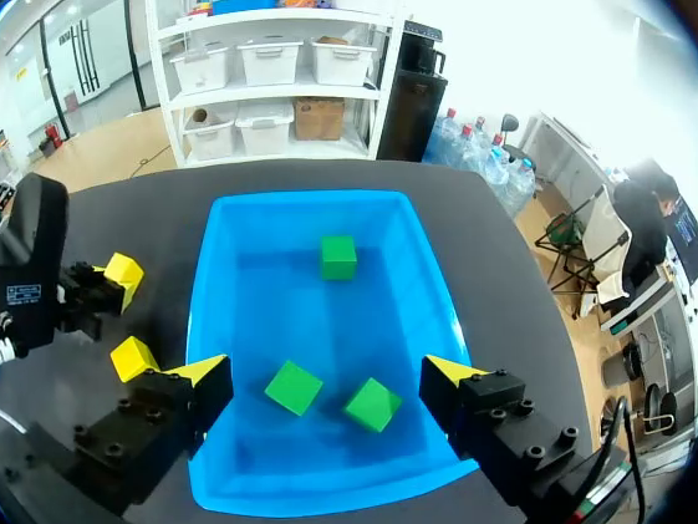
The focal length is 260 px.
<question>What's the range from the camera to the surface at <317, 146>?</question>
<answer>1.411 meters</answer>
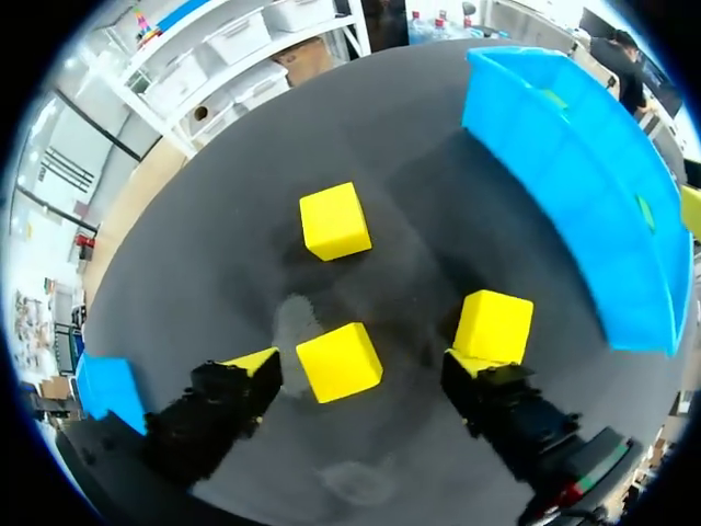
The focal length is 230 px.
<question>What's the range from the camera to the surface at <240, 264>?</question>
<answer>0.152 meters</answer>
